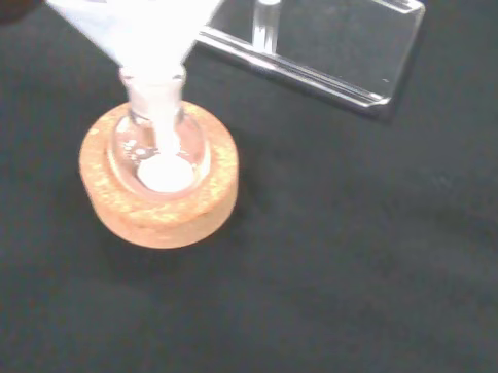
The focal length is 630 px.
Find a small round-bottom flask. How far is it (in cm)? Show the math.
Location: (158, 153)
Endpoints: (111, 135), (203, 132)
Apparent size = sqrt((203 - 111)**2 + (135 - 132)**2) = 92 px
True size ~ 4.7 cm
Depth = focal length * true size / apparent size = 630 * 4.7 / 92 = 32.2 cm
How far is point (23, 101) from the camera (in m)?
0.363
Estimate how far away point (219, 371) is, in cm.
31.6
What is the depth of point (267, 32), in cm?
41.4
